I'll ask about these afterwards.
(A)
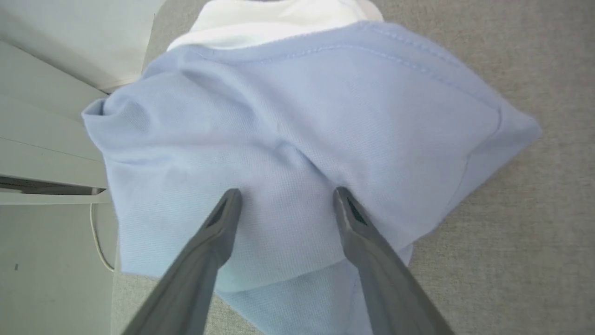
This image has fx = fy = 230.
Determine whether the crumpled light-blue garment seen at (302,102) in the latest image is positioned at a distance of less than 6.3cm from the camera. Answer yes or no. no
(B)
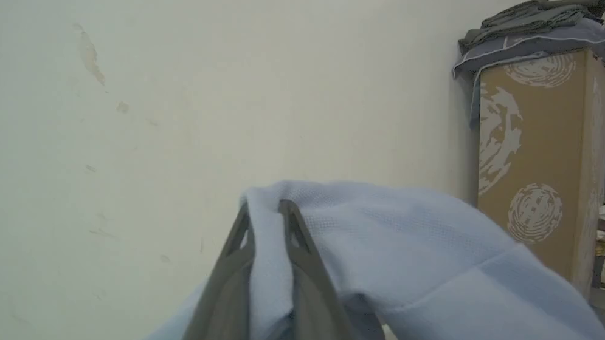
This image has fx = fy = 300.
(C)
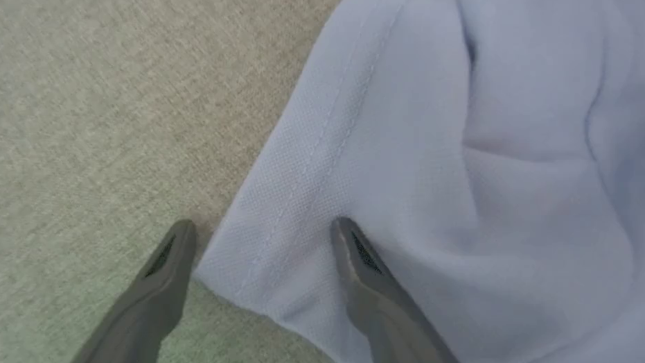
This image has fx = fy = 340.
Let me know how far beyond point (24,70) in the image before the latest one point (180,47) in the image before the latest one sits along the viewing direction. about 12.1cm
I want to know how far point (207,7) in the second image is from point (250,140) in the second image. about 24.2cm
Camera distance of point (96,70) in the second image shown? about 40.7cm
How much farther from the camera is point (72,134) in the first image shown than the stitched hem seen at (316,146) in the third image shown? 43.8cm
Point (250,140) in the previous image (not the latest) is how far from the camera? about 54.4cm
